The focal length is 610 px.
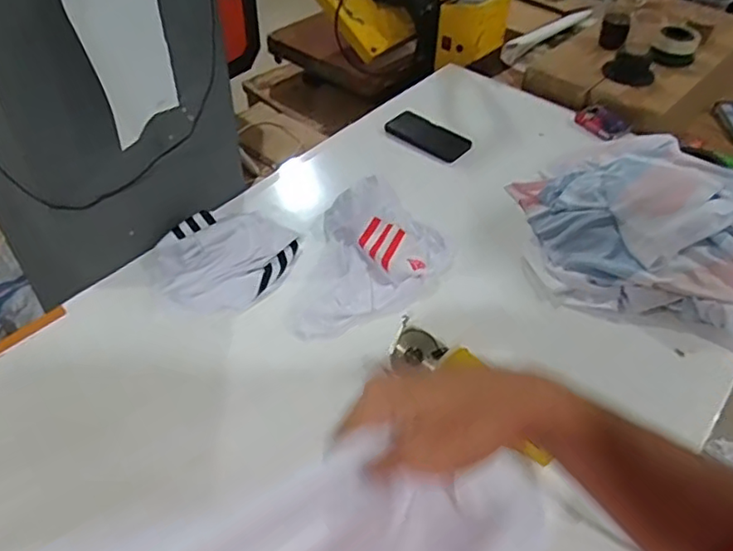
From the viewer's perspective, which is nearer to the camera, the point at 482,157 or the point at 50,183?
the point at 50,183

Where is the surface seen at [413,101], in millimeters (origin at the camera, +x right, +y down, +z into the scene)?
(95, -350, 1234)

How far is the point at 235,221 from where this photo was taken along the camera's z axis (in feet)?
3.073

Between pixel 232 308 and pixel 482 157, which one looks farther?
pixel 482 157

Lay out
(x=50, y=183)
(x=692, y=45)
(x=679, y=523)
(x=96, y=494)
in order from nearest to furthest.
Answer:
(x=679, y=523) < (x=96, y=494) < (x=50, y=183) < (x=692, y=45)

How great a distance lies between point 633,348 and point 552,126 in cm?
54.2

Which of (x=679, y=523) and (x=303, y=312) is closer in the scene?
(x=679, y=523)

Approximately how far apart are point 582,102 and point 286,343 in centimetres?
86.3

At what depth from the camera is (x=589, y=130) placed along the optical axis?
121.6cm

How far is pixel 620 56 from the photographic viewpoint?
4.244 ft

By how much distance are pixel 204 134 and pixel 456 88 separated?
23.81 inches

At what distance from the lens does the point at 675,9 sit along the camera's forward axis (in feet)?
4.725

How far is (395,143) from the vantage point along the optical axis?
1172 mm

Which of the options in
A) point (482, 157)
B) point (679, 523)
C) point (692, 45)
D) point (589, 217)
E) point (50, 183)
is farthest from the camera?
point (692, 45)

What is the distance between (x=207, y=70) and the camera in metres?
0.872

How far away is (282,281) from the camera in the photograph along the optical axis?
913 mm

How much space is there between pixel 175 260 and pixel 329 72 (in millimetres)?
945

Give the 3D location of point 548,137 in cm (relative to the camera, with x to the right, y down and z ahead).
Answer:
(36.5, -27.7, 122.6)

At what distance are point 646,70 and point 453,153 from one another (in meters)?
0.495

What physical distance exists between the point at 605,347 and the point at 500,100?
624 millimetres

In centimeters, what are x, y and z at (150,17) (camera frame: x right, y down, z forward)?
(-27.9, -33.3, 79.0)

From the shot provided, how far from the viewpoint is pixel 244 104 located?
1709 mm

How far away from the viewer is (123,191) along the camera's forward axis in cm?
87.7
